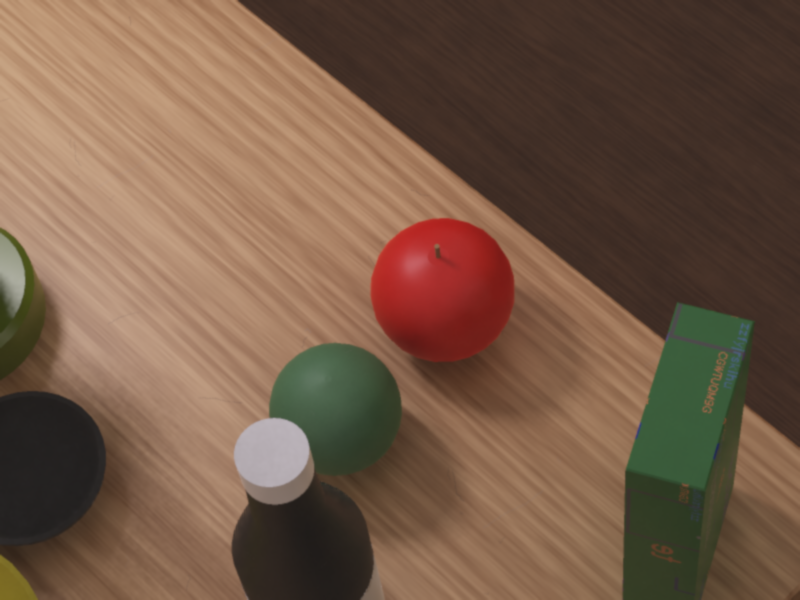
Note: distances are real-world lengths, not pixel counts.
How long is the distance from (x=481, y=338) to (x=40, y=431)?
23.5 centimetres

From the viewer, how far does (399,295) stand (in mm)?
1081

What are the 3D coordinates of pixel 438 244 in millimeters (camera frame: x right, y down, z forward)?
(19, -28, 1071)

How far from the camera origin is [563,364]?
3.680 feet

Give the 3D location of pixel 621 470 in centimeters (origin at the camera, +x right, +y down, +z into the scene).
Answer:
(11.2, 8.6, 109.0)

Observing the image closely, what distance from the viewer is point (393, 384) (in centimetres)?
107.2

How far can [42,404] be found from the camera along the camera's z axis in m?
1.113

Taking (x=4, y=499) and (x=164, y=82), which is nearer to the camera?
(x=4, y=499)

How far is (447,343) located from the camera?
3.558 feet

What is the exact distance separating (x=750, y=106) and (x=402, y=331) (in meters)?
0.917

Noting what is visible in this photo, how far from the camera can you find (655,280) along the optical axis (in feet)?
6.073

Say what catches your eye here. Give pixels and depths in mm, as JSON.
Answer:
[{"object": "box", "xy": [685, 456], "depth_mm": 901}, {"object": "ball", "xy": [339, 405], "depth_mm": 1049}]

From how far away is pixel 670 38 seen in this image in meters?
1.972

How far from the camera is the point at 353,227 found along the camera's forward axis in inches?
46.16

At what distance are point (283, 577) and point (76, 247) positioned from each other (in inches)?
13.16

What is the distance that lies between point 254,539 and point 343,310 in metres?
0.264

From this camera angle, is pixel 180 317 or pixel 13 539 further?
pixel 180 317
